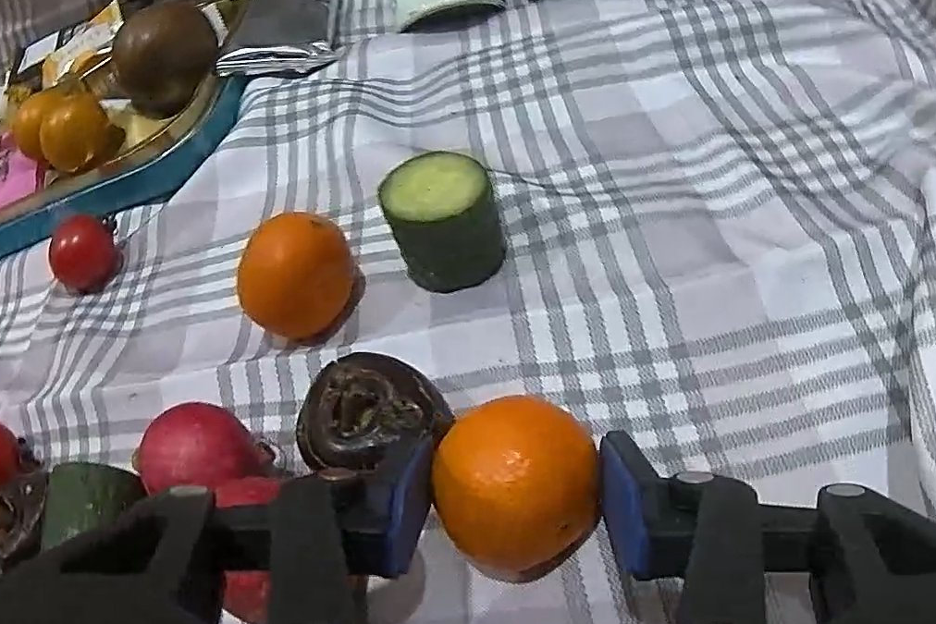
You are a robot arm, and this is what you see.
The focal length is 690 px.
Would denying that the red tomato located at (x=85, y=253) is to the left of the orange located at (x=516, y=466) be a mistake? yes
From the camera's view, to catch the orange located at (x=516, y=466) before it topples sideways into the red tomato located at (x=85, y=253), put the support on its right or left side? left
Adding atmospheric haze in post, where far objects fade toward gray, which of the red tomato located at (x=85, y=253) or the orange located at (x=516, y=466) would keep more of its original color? the orange
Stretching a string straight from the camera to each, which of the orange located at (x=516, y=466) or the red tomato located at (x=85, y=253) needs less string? the orange
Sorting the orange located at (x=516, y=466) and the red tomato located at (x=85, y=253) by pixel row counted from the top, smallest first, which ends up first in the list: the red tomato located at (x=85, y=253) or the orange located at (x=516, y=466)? the red tomato
